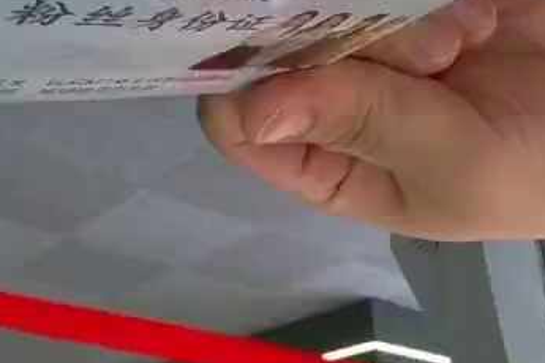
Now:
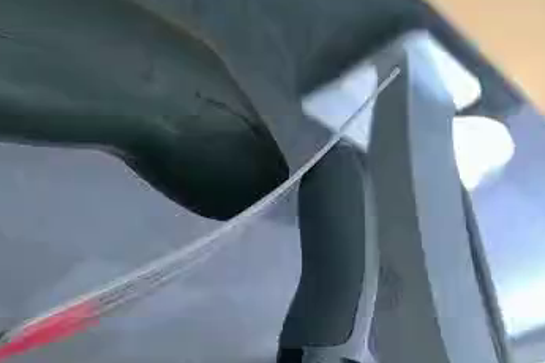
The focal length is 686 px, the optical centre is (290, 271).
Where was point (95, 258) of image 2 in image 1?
[144, 190]
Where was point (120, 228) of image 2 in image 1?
[168, 161]
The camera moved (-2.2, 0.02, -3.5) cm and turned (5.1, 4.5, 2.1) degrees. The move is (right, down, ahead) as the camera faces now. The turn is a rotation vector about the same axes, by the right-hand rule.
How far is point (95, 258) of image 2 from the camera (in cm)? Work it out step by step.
In image 1: (144, 190)
Lens distortion: small
Corrected for the turn = (144, 190) rotated by (-5.1, -4.5, -2.1) degrees = (86, 257)
Shift in x = 86 - 95 = -9 px, too small to triangulate
Depth by eye ≈ 226.1 cm
